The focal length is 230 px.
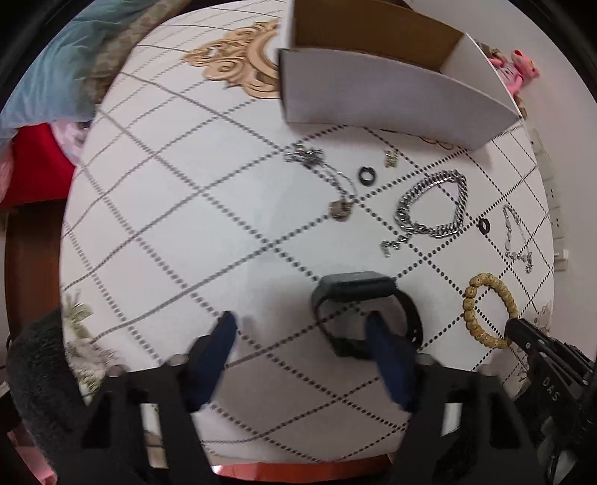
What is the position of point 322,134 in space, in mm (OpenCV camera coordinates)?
(16, -87, 151)

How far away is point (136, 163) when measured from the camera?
0.14 m

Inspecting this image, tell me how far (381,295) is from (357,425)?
107 millimetres

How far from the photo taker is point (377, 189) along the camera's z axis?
0.486 feet

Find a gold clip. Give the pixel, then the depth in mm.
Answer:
(390, 159), 149 mm

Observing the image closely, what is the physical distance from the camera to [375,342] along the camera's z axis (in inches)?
3.92

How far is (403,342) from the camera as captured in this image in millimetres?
87

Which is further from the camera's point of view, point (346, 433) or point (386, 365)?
point (346, 433)

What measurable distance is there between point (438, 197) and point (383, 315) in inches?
3.87

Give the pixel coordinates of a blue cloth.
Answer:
(56, 67)

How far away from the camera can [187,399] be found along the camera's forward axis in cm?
6.0

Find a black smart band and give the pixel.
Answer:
(358, 298)

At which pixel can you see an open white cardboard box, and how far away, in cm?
[377, 89], 11.1 cm

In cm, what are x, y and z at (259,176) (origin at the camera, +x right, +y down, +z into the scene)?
(-2.8, -5.2, 14.6)

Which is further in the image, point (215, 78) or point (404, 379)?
point (215, 78)

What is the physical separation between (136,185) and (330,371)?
0.20m

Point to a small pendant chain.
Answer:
(328, 179)

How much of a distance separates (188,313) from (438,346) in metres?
0.18

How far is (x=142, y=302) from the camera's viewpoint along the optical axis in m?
0.14

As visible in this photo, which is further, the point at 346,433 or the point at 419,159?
the point at 419,159

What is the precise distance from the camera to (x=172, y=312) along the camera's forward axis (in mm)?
136

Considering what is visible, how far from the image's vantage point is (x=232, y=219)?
14.3cm
